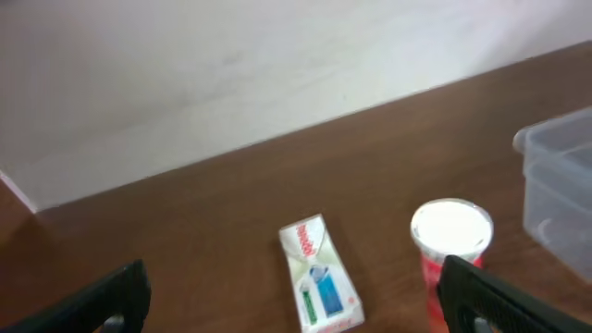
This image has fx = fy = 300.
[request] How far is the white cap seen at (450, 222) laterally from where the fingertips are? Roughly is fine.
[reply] Just about 8 centimetres right.
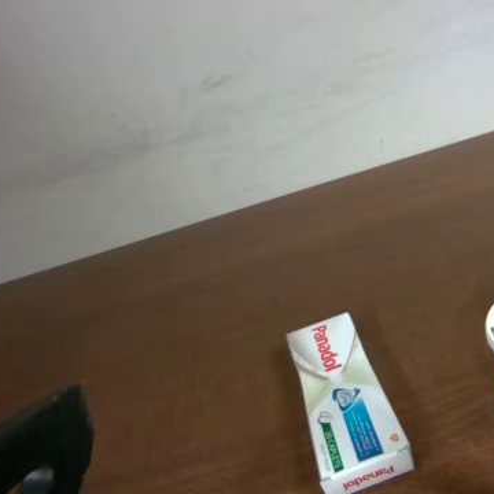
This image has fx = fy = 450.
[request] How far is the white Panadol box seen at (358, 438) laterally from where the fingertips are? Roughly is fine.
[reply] Just about 3 centimetres right.
